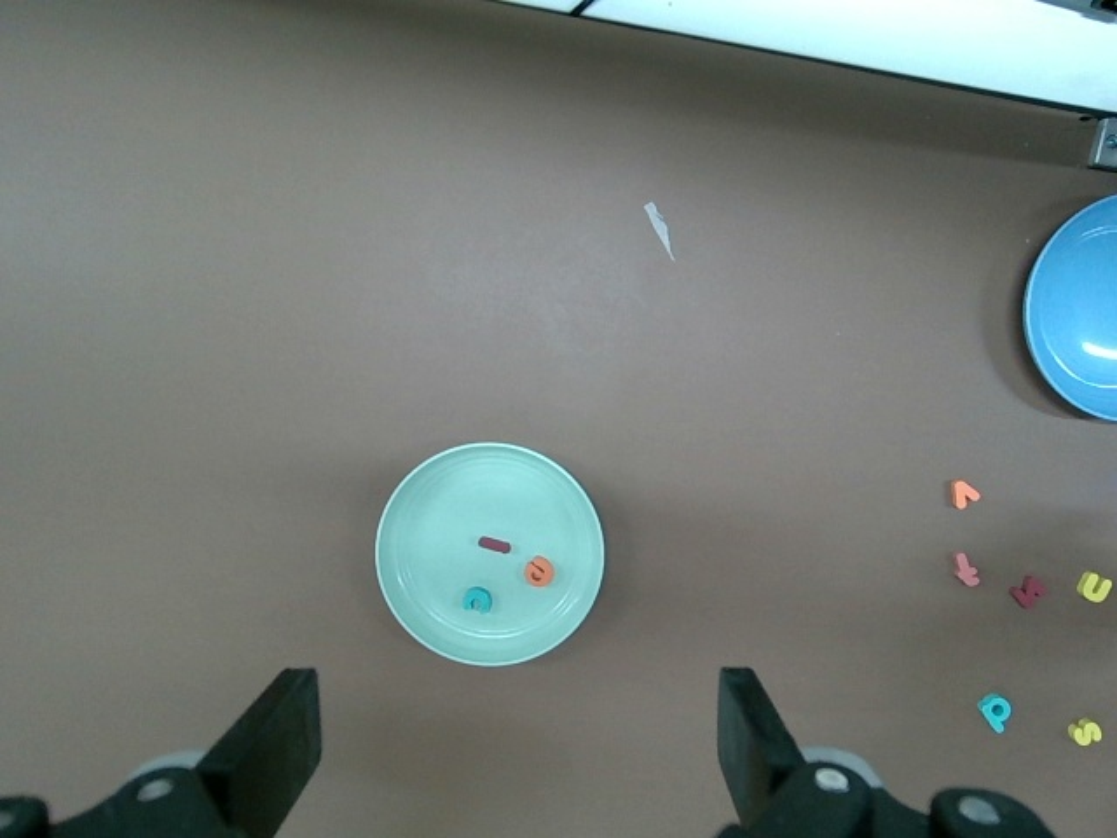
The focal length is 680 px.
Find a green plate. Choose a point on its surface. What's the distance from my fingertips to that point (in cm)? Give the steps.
Where the fingertips would meet: at (521, 682), depth ≈ 16.4 cm
Green plate: at (482, 489), depth ≈ 59.9 cm
Forward = object depth - fingertip depth = 59.9 - 16.4 = 43.5 cm
Right of the fingertips ≈ -6.1 cm
Down from the fingertips ≈ -0.7 cm
Distance = √(forward² + right² + down²) = √(43.5² + (-6.1)² + (-0.7)²) = 43.9 cm
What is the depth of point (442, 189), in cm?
58.3
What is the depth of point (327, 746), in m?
0.619
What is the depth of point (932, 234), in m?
0.591
